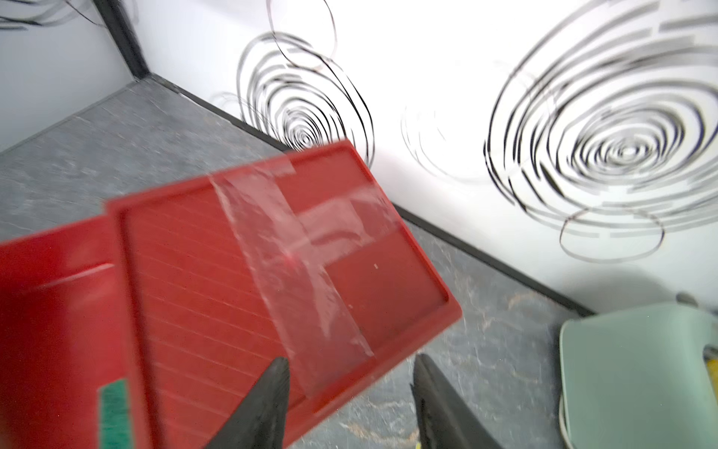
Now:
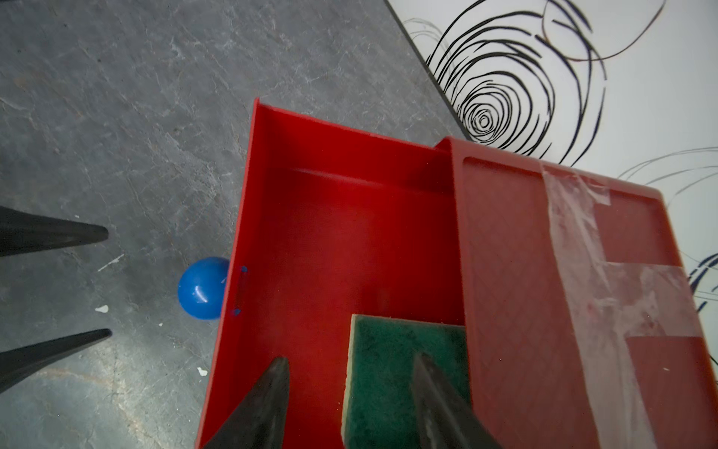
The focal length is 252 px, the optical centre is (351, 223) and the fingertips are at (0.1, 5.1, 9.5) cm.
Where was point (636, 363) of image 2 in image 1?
[336, 279]
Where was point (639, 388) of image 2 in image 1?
[342, 300]
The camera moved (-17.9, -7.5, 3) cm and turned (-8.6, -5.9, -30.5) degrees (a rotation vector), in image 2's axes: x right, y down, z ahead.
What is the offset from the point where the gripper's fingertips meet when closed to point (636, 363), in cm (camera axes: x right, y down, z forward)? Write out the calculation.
Match in image 1: (336, 279)
Lens distortion: small
Corrected for the turn = (336, 279) rotated by (8.6, 5.9, 30.5) degrees = (345, 234)
Parallax in x = 345 − 636 = -291 px
Pixels from centre = 345 − 351 = -6 px
Depth = (focal length × move right − pixels from centre × move ahead) / parallax = (252 × (-17.9) − (-6) × 3) / (-291) = (-4510.8 − (-18)) / (-291) = -4492.8 / (-291) = 15.4 cm
Right of the camera ≈ 17.5 cm
Down from the camera ≈ 8.0 cm
From the fingertips = (right, down, depth) − fingertips = (17.5, 8.0, 15.4) − (0.1, 5.1, 9.5) = (17.4, 2.9, 5.9) cm
Would the fingertips close on that exact spot? no
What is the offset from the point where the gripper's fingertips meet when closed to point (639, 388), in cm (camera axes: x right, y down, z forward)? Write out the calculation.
Match in image 1: (342, 300)
Lens distortion: small
Corrected for the turn = (342, 300) rotated by (8.6, 5.9, 30.5) degrees = (340, 254)
Parallax in x = 340 − 639 = -299 px
Pixels from centre = 340 − 351 = -11 px
Depth = (focal length × move right − pixels from centre × move ahead) / parallax = (252 × (-17.9) − (-11) × 3) / (-299) = (-4510.8 − (-33)) / (-299) = -4477.8 / (-299) = 15.0 cm
Right of the camera ≈ 17.2 cm
Down from the camera ≈ 9.2 cm
From the fingertips = (right, down, depth) − fingertips = (17.2, 9.2, 15.0) − (0.1, 5.1, 9.5) = (17.1, 4.1, 5.5) cm
Would the fingertips close on that exact spot? no
